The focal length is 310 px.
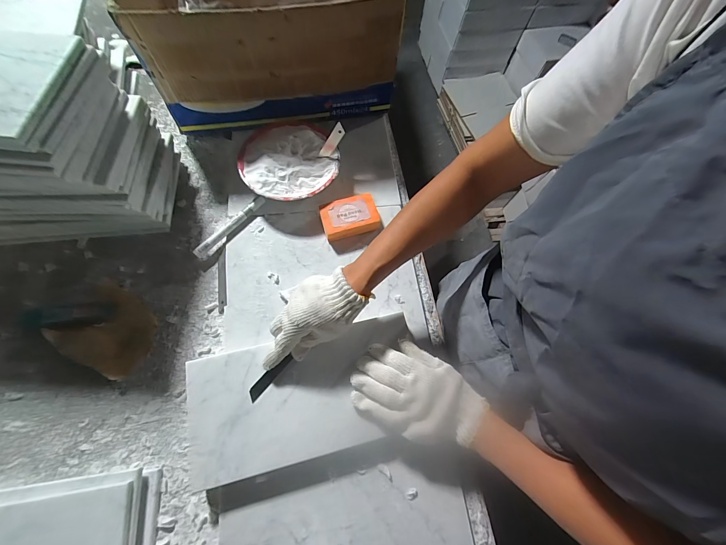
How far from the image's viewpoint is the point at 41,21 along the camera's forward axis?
52.6cm

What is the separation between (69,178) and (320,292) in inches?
12.14

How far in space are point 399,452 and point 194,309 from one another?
0.364m

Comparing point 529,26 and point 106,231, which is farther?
point 529,26

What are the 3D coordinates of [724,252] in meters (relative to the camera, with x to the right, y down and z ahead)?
(0.157, -0.009, 0.133)

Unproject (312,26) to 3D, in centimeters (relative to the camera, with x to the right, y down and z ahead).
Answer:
(-7.4, -36.0, 44.8)

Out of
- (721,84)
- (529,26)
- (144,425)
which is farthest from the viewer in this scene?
(529,26)

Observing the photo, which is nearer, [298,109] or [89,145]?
[89,145]

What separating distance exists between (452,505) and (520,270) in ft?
1.090

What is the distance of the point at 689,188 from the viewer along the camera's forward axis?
14.3 centimetres

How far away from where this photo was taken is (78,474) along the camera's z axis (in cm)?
38.9

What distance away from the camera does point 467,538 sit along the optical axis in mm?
381

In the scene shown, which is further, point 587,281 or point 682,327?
point 587,281

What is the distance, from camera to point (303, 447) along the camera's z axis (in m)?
0.378

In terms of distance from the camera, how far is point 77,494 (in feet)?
1.151

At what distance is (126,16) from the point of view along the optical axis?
1.335 ft

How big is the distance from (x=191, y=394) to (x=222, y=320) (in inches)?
4.28

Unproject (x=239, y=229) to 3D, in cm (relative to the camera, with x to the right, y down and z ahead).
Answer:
(-20.8, -7.3, 51.7)

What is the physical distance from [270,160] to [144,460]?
46.5cm

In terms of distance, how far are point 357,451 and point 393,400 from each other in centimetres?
8.2

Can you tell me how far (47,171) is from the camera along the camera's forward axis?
1.082 feet

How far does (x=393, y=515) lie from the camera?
38.0cm

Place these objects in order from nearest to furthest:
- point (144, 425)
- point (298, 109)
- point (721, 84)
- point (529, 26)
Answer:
point (721, 84)
point (144, 425)
point (298, 109)
point (529, 26)
